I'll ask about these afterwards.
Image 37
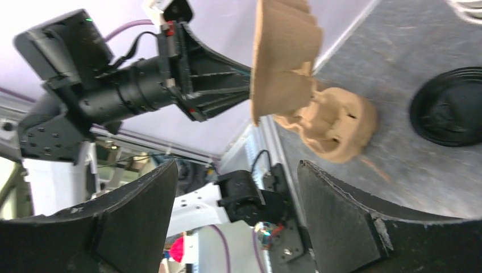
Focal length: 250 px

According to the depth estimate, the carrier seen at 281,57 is 165mm from the camera.
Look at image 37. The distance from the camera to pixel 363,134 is 341mm.
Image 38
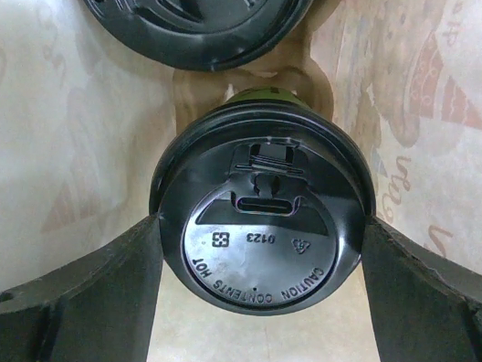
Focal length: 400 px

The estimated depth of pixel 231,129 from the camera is 133mm.
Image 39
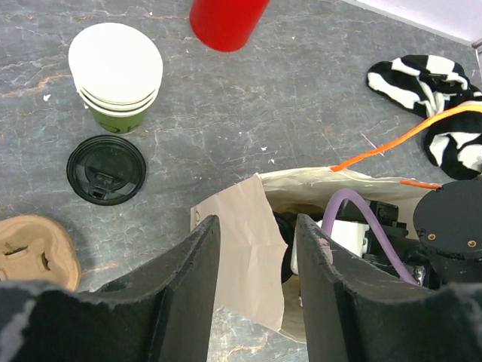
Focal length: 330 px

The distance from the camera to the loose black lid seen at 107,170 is 438mm.
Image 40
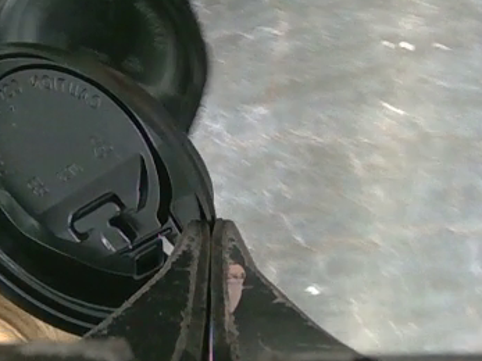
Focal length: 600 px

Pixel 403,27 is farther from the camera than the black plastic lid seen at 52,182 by 77mm.
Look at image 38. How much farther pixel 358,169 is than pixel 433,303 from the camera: 57mm.
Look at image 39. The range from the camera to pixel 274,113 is 559mm.
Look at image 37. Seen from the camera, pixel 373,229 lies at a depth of 66mm.
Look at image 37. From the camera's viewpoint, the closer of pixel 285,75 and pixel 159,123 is pixel 285,75.
